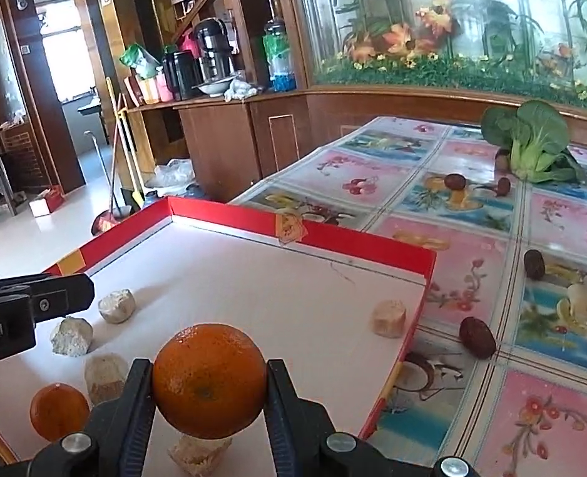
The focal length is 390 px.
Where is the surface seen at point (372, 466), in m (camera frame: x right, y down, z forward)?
(0.019, 0.047, 0.071)

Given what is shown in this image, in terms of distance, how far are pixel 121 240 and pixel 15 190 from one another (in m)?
4.067

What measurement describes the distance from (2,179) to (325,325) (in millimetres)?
3838

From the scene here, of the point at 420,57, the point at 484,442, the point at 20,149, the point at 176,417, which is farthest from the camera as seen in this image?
the point at 20,149

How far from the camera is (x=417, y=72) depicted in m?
1.277

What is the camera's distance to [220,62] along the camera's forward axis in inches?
68.28

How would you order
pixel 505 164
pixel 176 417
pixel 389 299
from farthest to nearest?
pixel 505 164, pixel 389 299, pixel 176 417

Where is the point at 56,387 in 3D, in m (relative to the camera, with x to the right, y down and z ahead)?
(-0.117, 0.076, 0.158)

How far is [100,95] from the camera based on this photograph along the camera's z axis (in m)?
2.032

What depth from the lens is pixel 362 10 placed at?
1.279 metres

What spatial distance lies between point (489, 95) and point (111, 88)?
1.796 m

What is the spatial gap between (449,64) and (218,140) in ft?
3.336

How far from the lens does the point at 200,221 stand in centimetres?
36.2

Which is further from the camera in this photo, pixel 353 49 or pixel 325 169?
pixel 353 49

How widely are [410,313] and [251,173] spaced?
1.457 meters

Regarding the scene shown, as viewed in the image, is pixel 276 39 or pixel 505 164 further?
pixel 276 39

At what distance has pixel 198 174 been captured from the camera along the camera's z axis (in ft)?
5.974

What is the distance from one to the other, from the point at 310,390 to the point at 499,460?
11.0 cm

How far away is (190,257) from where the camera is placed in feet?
1.039

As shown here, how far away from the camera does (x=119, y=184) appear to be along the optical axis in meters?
2.241

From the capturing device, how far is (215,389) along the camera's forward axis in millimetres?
97

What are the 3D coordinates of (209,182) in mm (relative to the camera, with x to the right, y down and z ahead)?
(-395, -272, 1811)

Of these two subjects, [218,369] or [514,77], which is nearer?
[218,369]
